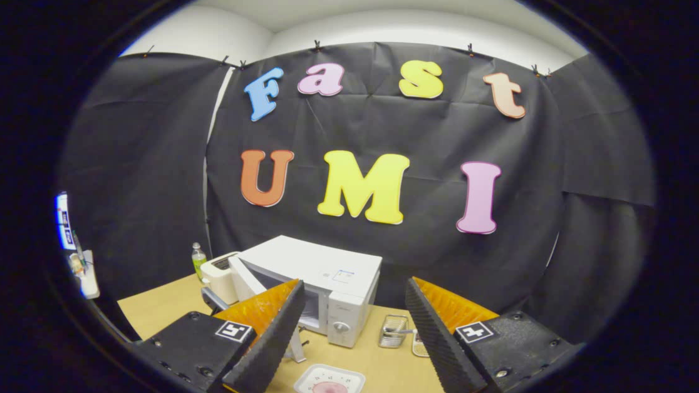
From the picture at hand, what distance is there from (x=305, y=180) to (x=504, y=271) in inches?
39.49

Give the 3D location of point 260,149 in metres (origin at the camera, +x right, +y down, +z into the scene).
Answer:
(-0.435, -0.266, 0.884)

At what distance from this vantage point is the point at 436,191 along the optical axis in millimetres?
719

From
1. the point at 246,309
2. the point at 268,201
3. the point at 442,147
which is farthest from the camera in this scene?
the point at 268,201

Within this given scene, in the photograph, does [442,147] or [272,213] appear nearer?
[442,147]

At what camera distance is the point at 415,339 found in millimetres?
451

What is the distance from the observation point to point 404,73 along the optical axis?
71.4 centimetres

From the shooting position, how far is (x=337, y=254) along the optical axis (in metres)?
0.670

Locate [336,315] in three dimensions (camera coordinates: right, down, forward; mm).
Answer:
(-32, 328, 404)

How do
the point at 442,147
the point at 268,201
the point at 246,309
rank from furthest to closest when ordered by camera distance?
the point at 268,201, the point at 442,147, the point at 246,309

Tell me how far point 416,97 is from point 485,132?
0.331 meters

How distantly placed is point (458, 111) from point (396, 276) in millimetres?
835

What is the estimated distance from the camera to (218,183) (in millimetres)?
960

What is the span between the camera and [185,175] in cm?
74.3

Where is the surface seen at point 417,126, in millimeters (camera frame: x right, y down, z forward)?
(273, -326, 729)

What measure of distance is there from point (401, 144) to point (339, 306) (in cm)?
67.8

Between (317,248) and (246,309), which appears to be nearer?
(246,309)

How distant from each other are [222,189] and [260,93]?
63.1 cm

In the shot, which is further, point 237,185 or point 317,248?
point 237,185

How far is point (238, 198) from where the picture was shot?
93.6 cm

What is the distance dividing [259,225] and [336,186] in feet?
1.487

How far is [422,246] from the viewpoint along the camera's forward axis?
0.736m

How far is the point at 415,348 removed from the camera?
408mm
